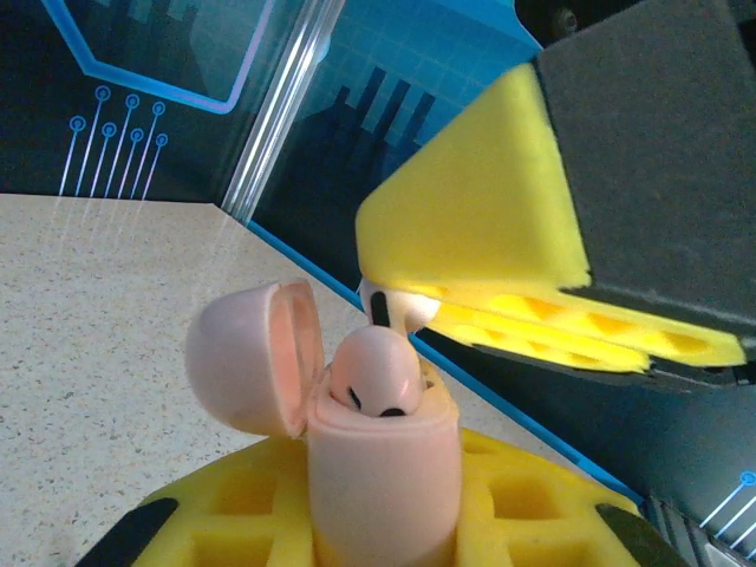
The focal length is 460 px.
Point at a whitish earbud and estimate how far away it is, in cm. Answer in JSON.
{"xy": [376, 380], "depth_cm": 5.8}
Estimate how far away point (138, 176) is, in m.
0.600
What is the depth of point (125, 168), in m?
0.577
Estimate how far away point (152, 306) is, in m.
0.426
